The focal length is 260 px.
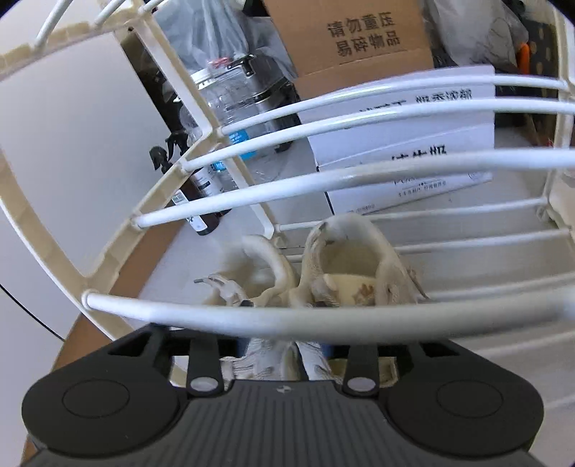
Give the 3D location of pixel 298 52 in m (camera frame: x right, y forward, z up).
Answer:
(0.024, 0.387, 0.336)

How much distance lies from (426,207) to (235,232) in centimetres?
33.4

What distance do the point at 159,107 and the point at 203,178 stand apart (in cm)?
24.3

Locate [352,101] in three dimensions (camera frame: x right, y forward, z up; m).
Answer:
(0.076, 0.269, 0.161)

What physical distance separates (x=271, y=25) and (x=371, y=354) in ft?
2.369

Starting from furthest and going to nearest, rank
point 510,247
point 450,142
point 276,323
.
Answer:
point 450,142
point 510,247
point 276,323

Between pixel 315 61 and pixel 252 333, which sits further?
pixel 315 61

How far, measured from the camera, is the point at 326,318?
68mm

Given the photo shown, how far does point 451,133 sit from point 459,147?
2.9cm

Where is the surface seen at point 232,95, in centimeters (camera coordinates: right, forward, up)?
(-11.5, 51.2, 32.0)

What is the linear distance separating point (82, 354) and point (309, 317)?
0.487 metres

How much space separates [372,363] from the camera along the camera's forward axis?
64 mm

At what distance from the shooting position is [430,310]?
61 millimetres

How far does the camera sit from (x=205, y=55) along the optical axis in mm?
516

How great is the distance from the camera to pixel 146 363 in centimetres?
6.0

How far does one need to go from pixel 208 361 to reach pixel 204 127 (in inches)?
10.00

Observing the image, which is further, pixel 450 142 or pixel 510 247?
pixel 450 142

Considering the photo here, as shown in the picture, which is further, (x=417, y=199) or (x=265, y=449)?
(x=417, y=199)

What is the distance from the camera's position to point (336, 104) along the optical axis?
273 mm

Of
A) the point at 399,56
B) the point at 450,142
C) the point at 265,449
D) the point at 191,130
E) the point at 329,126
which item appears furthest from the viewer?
the point at 191,130

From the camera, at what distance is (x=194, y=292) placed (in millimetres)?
421

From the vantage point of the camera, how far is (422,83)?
180mm

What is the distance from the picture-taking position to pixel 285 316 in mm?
70
